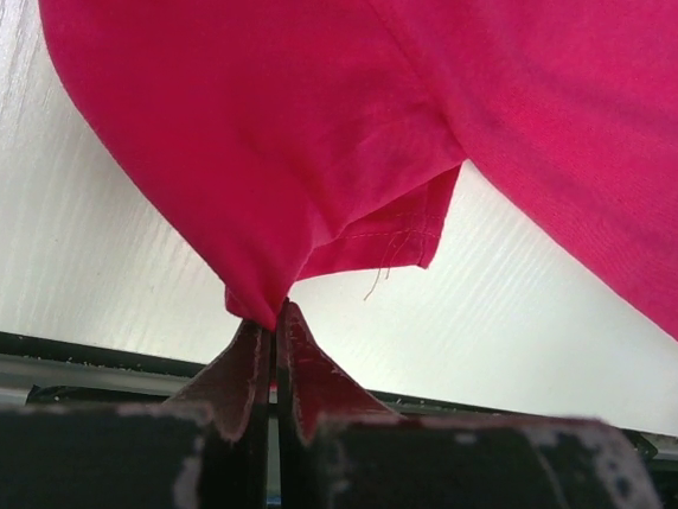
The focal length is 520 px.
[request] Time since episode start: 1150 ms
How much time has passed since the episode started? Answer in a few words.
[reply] 1150 ms
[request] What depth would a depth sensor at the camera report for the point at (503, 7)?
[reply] ~0.18 m.
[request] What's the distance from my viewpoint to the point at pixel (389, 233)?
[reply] ~0.21 m.
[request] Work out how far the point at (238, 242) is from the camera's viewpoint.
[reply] ~0.14 m.
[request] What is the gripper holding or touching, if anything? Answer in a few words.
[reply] A corner of the pinkish-red cloth
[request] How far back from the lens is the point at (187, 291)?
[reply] ~0.19 m.
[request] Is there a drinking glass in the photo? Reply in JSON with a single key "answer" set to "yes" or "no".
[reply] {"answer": "no"}
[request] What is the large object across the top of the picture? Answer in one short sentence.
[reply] It is a piece of pinkish-red fabric, possibly a garment.
